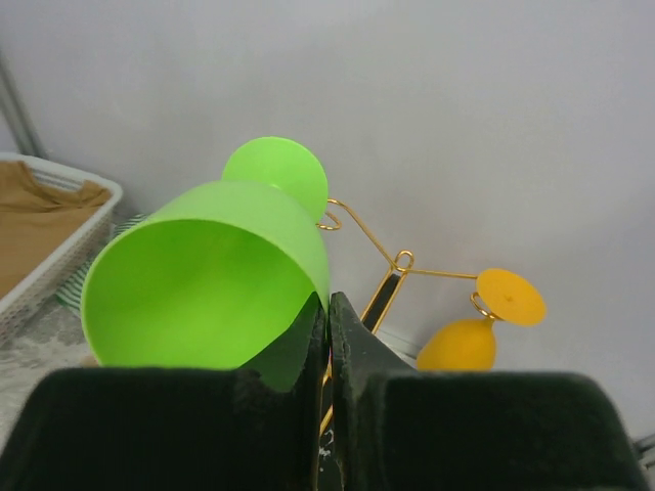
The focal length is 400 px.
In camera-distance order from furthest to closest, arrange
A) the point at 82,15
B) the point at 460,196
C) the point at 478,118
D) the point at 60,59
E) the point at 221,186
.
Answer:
the point at 60,59 → the point at 82,15 → the point at 460,196 → the point at 478,118 → the point at 221,186

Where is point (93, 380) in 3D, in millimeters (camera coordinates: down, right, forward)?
(11, -21, 34)

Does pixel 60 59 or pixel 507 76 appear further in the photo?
pixel 60 59

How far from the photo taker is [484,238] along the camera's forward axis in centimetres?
51.2

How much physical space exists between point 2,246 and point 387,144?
622 millimetres

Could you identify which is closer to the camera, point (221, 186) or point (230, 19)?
point (221, 186)

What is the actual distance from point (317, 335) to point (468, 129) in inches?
15.49

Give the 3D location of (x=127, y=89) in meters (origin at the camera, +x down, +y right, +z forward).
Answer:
(-0.236, -0.299, 0.582)

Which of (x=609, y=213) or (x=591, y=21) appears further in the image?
(x=609, y=213)

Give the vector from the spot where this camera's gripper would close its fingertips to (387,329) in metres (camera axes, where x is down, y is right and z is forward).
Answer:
(0.122, 0.100, 0.559)

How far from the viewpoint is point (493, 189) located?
0.465 metres

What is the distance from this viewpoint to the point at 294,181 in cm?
26.9

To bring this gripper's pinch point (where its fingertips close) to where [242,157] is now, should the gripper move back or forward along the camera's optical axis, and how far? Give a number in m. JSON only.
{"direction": "forward", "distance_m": 0.112}

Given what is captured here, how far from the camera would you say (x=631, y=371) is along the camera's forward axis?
1.841 ft

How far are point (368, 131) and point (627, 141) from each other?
0.860 feet

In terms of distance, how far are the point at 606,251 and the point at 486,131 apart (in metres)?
0.202

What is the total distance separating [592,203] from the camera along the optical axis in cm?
43.1

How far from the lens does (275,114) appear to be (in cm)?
51.2

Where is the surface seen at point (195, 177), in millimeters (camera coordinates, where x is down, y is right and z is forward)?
(-118, -219, 647)

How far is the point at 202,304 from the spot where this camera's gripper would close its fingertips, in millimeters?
62

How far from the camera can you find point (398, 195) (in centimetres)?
52.0

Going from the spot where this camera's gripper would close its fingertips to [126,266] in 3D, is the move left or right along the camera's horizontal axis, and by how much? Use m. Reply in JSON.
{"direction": "left", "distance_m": 0.071}

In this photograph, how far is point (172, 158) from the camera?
0.639 metres

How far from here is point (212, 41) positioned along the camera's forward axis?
0.481 m

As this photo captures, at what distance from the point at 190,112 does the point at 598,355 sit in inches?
26.54

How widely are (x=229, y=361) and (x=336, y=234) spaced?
45.1 cm

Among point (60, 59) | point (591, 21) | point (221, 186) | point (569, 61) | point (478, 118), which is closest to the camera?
point (221, 186)
